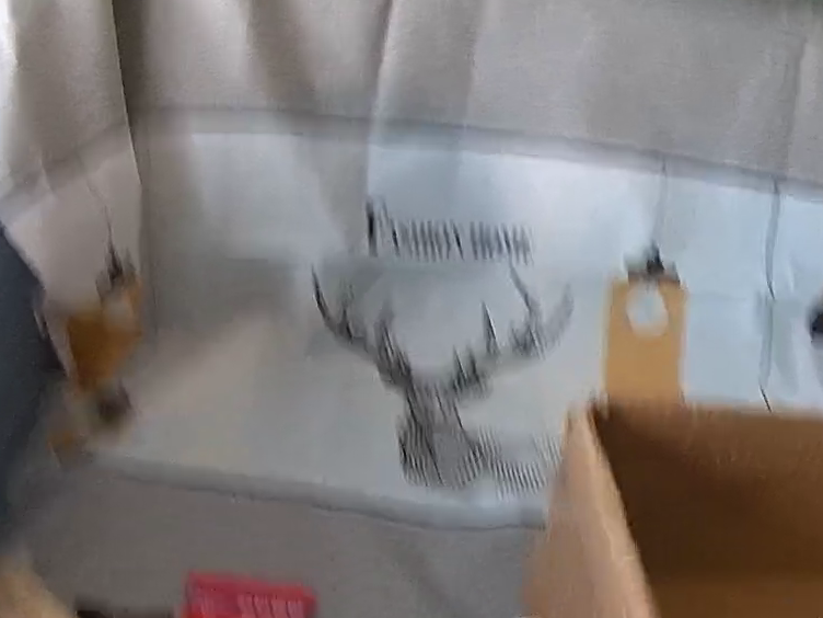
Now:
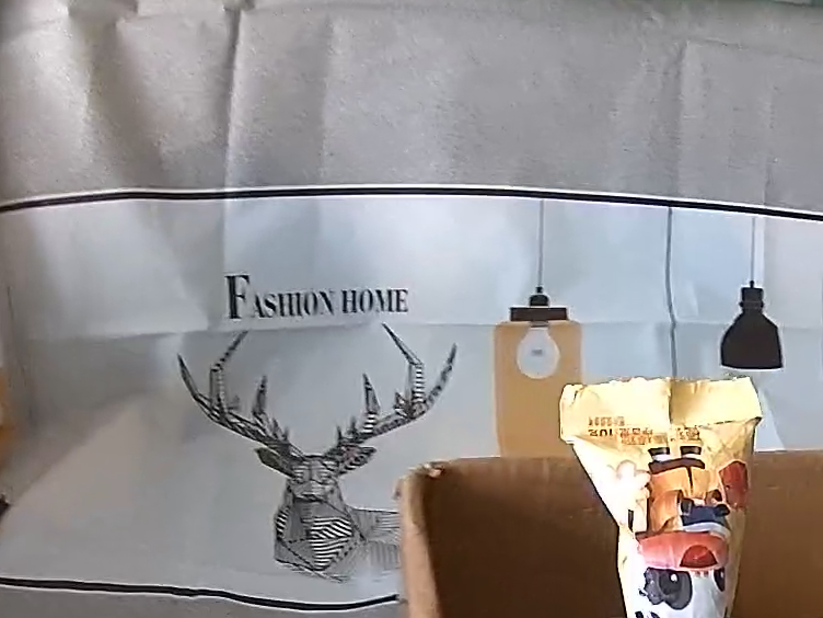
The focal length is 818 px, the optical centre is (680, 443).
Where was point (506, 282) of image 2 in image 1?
[625, 241]
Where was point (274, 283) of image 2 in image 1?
[409, 216]
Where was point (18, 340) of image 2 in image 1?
[153, 247]
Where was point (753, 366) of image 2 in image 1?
out of view
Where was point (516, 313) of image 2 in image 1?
[632, 275]
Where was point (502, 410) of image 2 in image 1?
[611, 360]
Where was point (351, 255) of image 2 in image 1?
[485, 200]
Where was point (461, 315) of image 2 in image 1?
[582, 267]
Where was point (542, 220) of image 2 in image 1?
[662, 189]
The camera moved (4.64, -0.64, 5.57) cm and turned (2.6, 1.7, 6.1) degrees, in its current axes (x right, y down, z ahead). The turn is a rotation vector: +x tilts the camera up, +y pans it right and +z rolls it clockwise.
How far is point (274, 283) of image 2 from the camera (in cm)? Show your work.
In image 1: (409, 216)
Lens distortion: too large to triangulate
Depth by eye ~ 48.3 cm
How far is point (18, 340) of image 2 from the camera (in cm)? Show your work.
In image 1: (153, 247)
Lens distortion: too large to triangulate
Depth by eye ~ 39.5 cm
